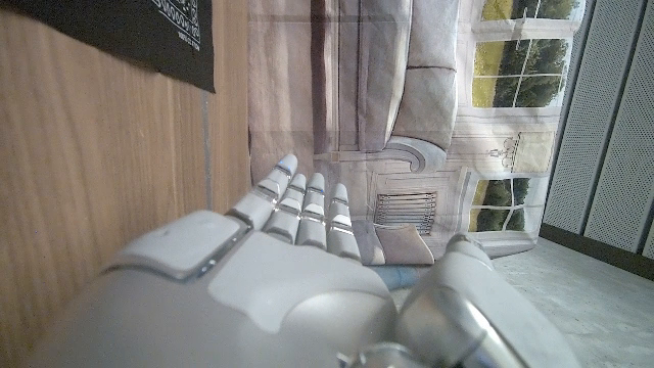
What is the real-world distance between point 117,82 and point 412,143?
0.606m

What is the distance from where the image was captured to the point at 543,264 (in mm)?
975

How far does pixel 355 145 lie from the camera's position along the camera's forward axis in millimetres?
615

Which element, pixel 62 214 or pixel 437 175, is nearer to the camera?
pixel 62 214

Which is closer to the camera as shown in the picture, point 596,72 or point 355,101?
point 355,101

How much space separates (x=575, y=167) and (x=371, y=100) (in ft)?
4.258

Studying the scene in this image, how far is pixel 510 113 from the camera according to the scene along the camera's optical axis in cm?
64.6

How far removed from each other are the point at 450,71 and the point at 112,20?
64.6 centimetres

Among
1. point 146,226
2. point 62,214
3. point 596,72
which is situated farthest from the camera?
point 596,72

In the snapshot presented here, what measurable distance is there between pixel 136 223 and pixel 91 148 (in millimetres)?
69

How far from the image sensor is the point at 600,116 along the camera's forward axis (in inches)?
42.95

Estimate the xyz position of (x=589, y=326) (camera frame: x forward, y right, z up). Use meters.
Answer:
(0.627, 0.710, -0.343)

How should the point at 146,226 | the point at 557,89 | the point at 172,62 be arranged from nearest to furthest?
the point at 146,226, the point at 172,62, the point at 557,89

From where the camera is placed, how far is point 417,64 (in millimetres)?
565

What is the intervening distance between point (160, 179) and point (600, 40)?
1841mm

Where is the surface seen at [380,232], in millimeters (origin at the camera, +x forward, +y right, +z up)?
(710, 154, -117)

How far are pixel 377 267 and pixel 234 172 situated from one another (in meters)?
0.471

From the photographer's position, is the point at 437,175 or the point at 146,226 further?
the point at 437,175

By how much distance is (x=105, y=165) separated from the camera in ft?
0.541

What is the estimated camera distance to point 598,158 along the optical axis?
1.090 meters

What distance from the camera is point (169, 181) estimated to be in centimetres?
24.5

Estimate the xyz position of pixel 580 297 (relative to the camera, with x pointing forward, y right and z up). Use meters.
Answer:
(0.755, 0.829, -0.325)

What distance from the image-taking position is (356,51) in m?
0.561
